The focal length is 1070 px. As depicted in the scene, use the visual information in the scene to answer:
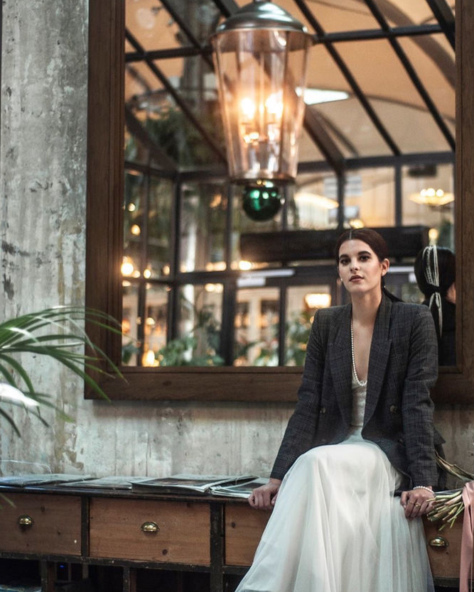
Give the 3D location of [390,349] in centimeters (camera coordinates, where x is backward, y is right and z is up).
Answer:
(-367, 53, -18)

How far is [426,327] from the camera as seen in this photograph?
12.0ft

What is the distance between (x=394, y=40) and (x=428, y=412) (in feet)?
16.8

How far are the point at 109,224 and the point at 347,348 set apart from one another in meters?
1.25

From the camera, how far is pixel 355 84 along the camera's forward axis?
9021 mm

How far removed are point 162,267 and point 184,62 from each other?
184cm

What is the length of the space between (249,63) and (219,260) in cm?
574

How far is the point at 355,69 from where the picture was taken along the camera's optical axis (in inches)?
346

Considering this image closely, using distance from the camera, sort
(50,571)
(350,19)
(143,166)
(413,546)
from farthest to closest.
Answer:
(143,166), (350,19), (50,571), (413,546)

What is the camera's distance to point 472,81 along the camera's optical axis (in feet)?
12.7

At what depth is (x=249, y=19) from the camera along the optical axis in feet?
14.0

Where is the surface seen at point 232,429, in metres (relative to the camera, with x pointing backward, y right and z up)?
(-4.21, -0.02, -0.53)

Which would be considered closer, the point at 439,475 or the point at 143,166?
the point at 439,475

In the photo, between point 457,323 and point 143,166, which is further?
point 143,166

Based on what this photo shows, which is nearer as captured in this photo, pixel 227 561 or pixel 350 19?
pixel 227 561

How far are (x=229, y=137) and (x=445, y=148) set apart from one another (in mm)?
5617

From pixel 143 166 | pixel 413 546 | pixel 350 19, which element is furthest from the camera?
pixel 143 166

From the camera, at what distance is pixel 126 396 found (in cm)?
436

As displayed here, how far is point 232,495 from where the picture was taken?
11.9ft

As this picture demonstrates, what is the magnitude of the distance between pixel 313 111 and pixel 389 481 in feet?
21.7

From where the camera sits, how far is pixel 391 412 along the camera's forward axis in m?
3.62

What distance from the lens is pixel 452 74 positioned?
8129mm

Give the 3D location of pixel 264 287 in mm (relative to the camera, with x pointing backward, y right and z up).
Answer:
(-9846, 255, 74)
